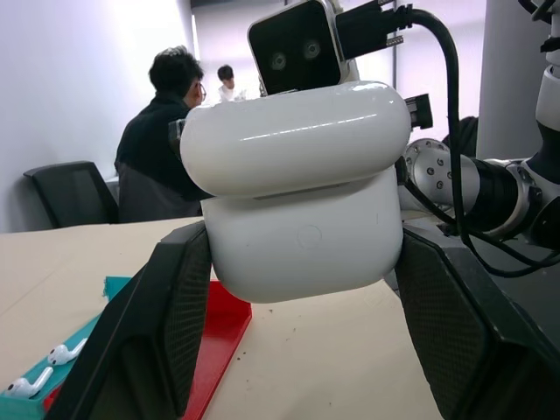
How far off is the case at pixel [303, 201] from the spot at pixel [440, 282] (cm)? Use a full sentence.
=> The spot at pixel [440, 282] and the case at pixel [303, 201] are 3.5 centimetres apart.
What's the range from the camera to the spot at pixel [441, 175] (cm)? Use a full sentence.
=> From the lens, the spot at pixel [441, 175] is about 24.0 centimetres away.
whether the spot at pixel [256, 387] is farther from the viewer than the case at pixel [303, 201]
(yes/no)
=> Yes.
